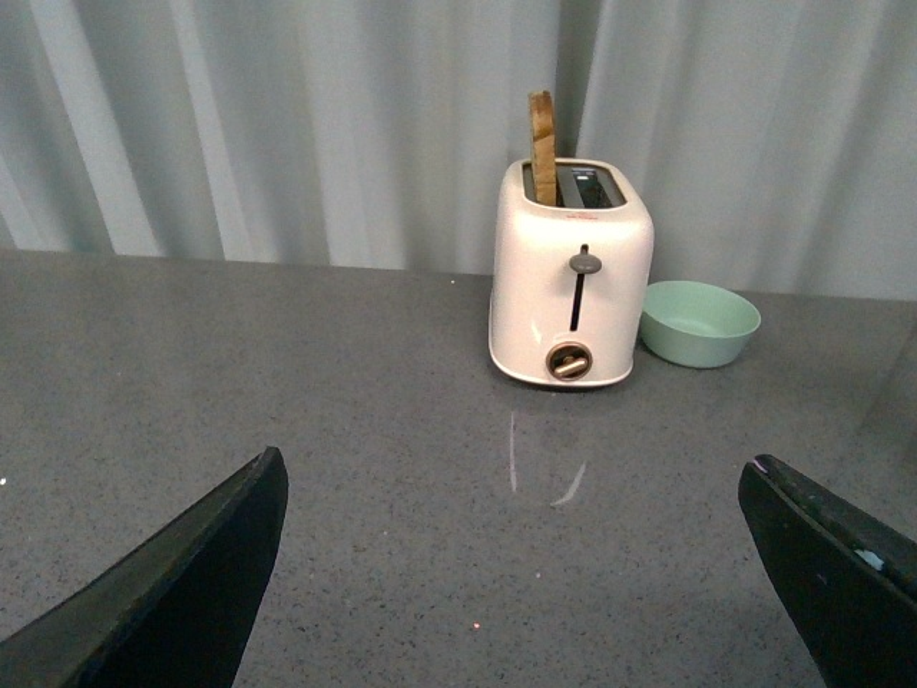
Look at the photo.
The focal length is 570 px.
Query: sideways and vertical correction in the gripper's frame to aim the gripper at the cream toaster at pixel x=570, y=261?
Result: right: 77 mm and down: 89 mm
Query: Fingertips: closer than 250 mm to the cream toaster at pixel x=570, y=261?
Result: nope
